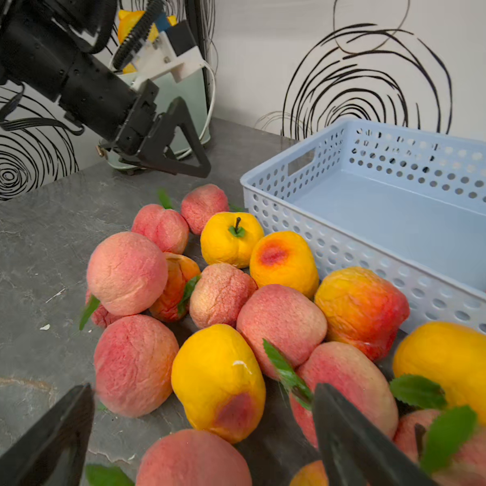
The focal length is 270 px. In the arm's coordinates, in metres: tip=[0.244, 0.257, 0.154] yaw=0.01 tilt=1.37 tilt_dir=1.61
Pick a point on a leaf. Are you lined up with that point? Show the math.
Leaf: at (452, 427)
Going straight down, the gripper lands at: (227, 476)
Offset right in the picture ≈ 0.114 m
Offset up in the picture ≈ 0.010 m
Picture right, in the arm's axes = (cos(yaw), sin(yaw)) = (cos(0.01), sin(0.01)) = (1.000, 0.010)
Picture up, in the arm's axes = (-sin(yaw), cos(yaw)) = (-0.010, 1.000)
Move = offset right × picture right + offset up × picture up = 0.114 × (1.000, 0.010) + 0.010 × (-0.010, 1.000) = (0.114, 0.011) m
New position = tip + move = (0.244, 0.257) + (0.114, 0.011) = (0.358, 0.268) m
Distance to move = √(0.114² + 0.011²) = 0.115 m
Lined up (within 0.02 m)? 0.115 ≥ 0.02, so no
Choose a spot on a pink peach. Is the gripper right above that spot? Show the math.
Pink peach: at (280, 316)
Going straight down, the gripper lands at: (227, 476)
Offset right in the picture ≈ 0.046 m
Offset up in the picture ≈ 0.085 m
Picture right, in the arm's axes = (cos(yaw), sin(yaw)) = (cos(0.01), sin(0.01)) = (1.000, 0.010)
Picture up, in the arm's axes = (-sin(yaw), cos(yaw)) = (-0.010, 1.000)
Move = offset right × picture right + offset up × picture up = 0.046 × (1.000, 0.010) + 0.085 × (-0.010, 1.000) = (0.045, 0.085) m
New position = tip + move = (0.244, 0.257) + (0.045, 0.085) = (0.289, 0.342) m
Distance to move = √(0.045² + 0.085²) = 0.096 m
Lined up (within 0.02 m)? 0.096 ≥ 0.02, so no
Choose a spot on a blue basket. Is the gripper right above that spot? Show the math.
Blue basket: at (390, 196)
Going straight down, the gripper lands at: (227, 476)
Offset right in the picture ≈ 0.259 m
Offset up in the picture ≈ 0.315 m
Picture right, in the arm's axes = (cos(yaw), sin(yaw)) = (cos(0.01), sin(0.01)) = (1.000, 0.010)
Picture up, in the arm's axes = (-sin(yaw), cos(yaw)) = (-0.010, 1.000)
Move = offset right × picture right + offset up × picture up = 0.259 × (1.000, 0.010) + 0.315 × (-0.010, 1.000) = (0.256, 0.318) m
New position = tip + move = (0.244, 0.257) + (0.256, 0.318) = (0.500, 0.575) m
Distance to move = √(0.256² + 0.318²) = 0.408 m
Lined up (within 0.02 m)? 0.408 ≥ 0.02, so no
